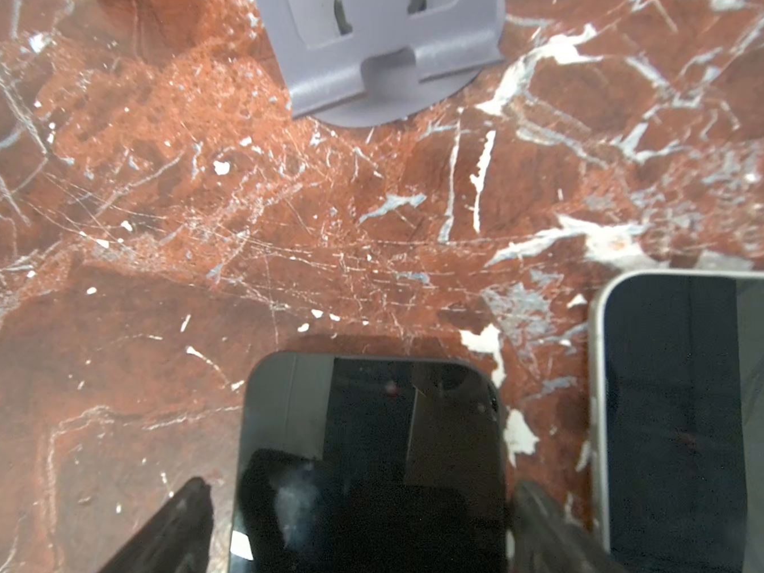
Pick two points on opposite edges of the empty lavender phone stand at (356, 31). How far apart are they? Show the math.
True span ≈ 6.1 cm
Edges: (266, 31), (502, 31)
Span in the image = 502 - 266 = 236 px
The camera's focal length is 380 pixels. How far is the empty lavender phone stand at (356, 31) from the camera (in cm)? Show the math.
Depth = focal length × true span / span in the image = 380 × 6.1 / 236 = 9.8 cm
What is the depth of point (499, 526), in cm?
9.3
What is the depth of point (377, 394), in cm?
10.5
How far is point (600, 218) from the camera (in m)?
0.111
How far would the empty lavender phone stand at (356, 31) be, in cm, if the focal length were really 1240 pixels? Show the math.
Depth = focal length × true span / span in the image = 1240 × 6.1 / 236 = 32.1 cm
